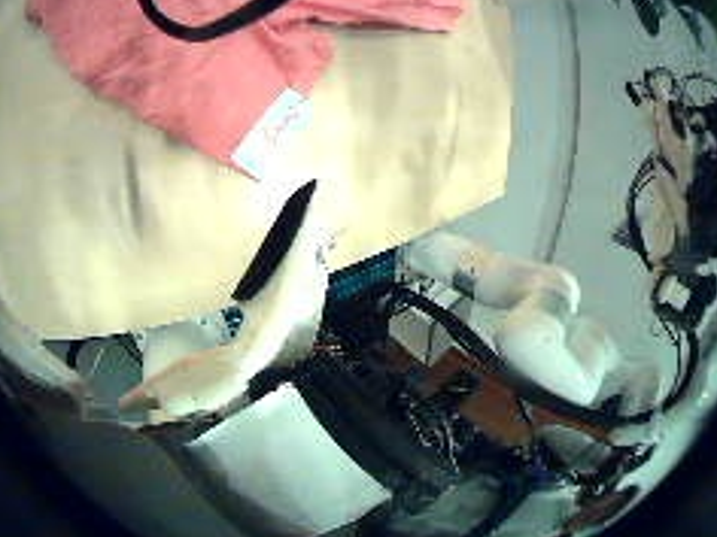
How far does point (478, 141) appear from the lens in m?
0.400

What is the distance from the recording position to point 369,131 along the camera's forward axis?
249 millimetres

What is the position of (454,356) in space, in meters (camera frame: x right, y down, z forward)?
(0.607, 0.615, 1.491)

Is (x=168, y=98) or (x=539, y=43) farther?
(x=539, y=43)

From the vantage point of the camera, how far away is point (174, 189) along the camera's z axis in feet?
0.552

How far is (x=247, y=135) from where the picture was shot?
0.540ft

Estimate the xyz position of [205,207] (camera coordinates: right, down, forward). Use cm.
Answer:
(-14.9, -4.8, 19.3)

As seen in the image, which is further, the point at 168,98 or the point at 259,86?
the point at 259,86

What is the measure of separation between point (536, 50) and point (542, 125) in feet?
1.117

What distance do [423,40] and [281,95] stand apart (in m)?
0.247

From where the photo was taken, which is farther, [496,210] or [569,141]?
[496,210]

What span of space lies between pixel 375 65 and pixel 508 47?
502 millimetres

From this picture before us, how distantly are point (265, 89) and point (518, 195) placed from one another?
1.153 m

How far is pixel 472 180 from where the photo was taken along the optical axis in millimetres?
445

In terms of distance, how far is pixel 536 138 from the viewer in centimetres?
71.7

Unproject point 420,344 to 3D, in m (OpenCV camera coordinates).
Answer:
(0.338, 0.440, 1.312)

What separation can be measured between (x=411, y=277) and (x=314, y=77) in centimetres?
43.0

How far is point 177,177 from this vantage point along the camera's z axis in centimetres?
16.4

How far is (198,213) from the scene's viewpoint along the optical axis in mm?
193

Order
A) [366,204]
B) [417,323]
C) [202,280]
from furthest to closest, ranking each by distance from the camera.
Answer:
[417,323] → [366,204] → [202,280]

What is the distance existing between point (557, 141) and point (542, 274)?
0.831 m

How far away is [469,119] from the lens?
1.155ft

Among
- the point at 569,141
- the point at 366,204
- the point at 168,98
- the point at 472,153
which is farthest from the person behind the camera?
the point at 569,141
